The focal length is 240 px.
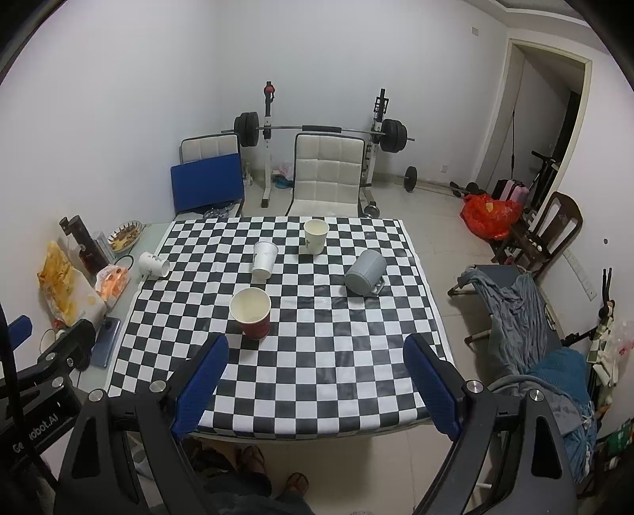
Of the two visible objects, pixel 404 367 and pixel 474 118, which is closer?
pixel 404 367

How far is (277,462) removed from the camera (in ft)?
2.86

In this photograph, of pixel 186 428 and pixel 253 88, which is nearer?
pixel 186 428

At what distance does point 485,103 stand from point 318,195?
2.43 metres

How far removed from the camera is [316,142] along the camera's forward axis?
1.27 metres

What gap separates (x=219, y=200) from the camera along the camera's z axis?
141.0 cm

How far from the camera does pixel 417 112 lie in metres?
2.00

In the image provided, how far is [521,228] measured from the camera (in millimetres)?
1600

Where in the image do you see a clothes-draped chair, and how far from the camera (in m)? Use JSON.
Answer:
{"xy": [511, 301], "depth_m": 1.255}

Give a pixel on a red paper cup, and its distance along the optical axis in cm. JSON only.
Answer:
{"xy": [252, 313], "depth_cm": 50.1}

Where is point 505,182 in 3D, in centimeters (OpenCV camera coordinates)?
(250.7, -114.3, 236.0)

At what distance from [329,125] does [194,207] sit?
1.55 m

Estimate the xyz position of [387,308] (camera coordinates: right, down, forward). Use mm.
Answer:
(195, 107, 637)

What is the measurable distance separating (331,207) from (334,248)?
743 millimetres

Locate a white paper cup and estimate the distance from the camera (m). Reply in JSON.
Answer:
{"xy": [264, 262], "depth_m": 0.652}

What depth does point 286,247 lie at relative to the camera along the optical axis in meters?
0.77

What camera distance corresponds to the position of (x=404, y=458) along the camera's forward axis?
883 mm

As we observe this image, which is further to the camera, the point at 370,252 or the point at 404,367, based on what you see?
the point at 370,252

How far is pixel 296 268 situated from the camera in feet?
2.35

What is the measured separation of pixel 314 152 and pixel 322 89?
113.5 centimetres

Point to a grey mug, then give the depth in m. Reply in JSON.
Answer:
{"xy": [365, 272], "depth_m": 0.617}
